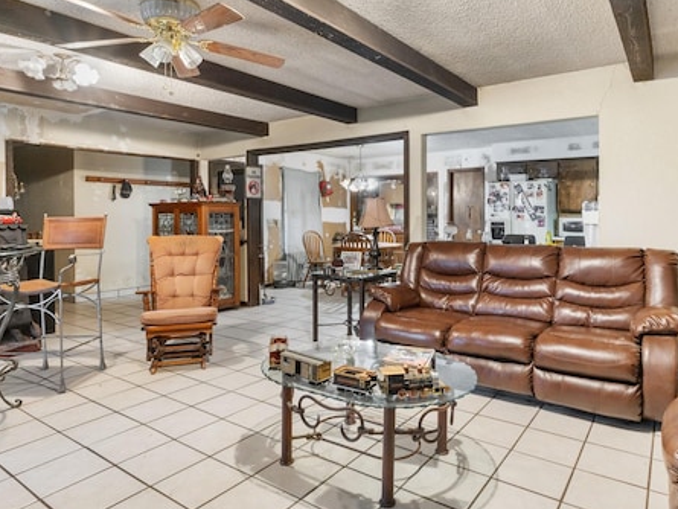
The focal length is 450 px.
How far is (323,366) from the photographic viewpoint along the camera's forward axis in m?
2.02

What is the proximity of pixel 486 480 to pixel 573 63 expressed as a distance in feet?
10.4

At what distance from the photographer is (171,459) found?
7.40 ft

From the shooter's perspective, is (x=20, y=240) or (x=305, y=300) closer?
(x=20, y=240)

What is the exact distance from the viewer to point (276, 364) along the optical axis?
2222 millimetres

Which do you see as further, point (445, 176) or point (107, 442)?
point (445, 176)

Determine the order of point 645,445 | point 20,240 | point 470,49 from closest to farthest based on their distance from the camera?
point 645,445 → point 470,49 → point 20,240

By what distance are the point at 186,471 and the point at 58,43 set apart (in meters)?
2.66

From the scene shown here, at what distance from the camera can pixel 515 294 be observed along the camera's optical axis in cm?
345

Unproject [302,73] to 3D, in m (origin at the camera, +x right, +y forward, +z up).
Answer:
(-0.30, 3.94, 1.54)

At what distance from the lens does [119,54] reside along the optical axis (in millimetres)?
3284

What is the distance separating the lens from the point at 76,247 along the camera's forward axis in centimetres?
346

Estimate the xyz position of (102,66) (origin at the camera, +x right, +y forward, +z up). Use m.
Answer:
(-1.92, 3.91, 1.54)

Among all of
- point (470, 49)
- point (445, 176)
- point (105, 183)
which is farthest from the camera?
point (445, 176)

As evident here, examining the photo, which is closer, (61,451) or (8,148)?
(61,451)

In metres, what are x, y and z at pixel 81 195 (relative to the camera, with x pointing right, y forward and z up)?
(-3.56, 6.63, 0.81)

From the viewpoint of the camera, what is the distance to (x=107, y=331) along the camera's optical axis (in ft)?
16.4

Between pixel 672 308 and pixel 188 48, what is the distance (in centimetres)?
333

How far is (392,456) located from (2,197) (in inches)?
193

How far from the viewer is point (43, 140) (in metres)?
5.46

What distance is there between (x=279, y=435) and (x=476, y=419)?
115cm

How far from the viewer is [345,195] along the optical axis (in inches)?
393

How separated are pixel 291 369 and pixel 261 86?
294cm
